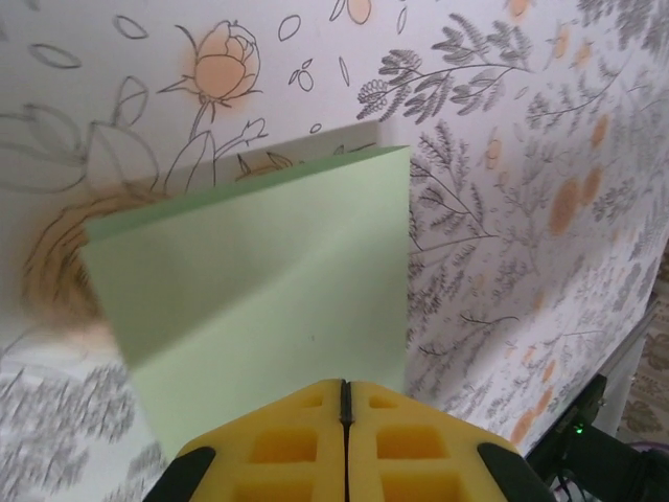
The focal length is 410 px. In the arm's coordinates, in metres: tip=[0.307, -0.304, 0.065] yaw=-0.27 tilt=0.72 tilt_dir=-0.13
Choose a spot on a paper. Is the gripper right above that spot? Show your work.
Paper: at (247, 292)
Spot straight below the gripper: (263, 337)
Offset right in the picture: about -0.005 m
Offset up in the picture: about 0.016 m
Picture right, in the arm's axes = (cos(yaw), sin(yaw)) = (cos(-0.27), sin(-0.27)) = (0.964, -0.267)
Picture up, in the arm's axes = (-sin(yaw), cos(yaw)) = (0.267, 0.964)
Move = offset right * picture right + offset up * picture up = -0.005 * (0.964, -0.267) + 0.016 * (0.267, 0.964) = (-0.001, 0.017) m
New position = tip + move = (0.307, -0.304) + (-0.001, 0.017) = (0.306, -0.287) m
Distance to move = sqrt((-0.001)^2 + 0.017^2) = 0.017 m
Lined up (within 0.02 m)? 0.017 < 0.02, so yes
